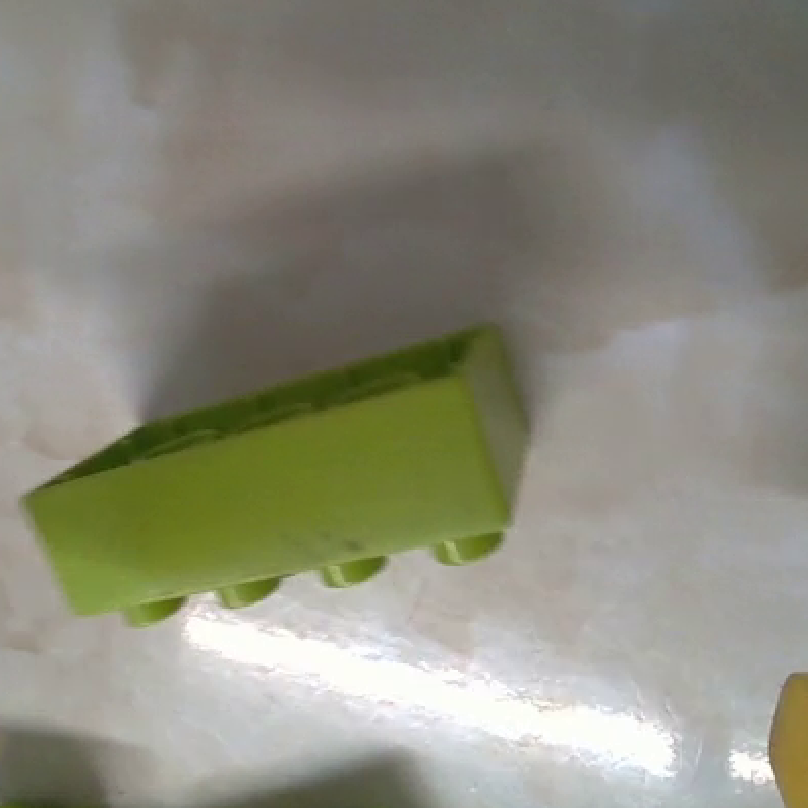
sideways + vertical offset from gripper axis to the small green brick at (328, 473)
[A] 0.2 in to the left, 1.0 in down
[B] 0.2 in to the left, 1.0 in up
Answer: [B]
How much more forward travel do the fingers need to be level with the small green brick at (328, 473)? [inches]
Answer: 0.6 in
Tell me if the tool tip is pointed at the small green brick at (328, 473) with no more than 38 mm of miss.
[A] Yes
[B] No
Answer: [A]
